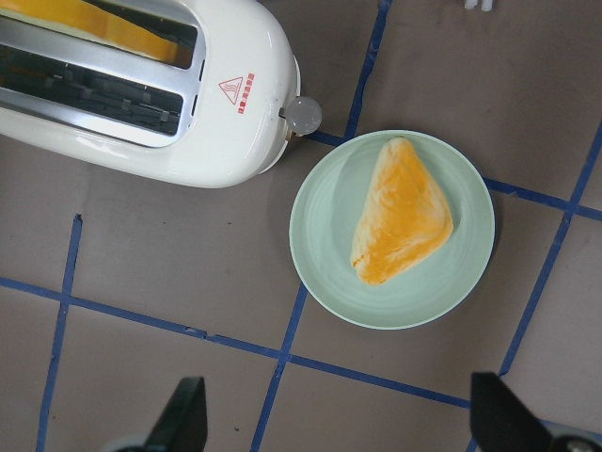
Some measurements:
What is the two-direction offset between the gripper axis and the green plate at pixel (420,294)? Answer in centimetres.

Right 10.9 centimetres and down 3.9 centimetres.

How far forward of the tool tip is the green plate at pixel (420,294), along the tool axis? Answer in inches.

Approx. 11.3 inches.

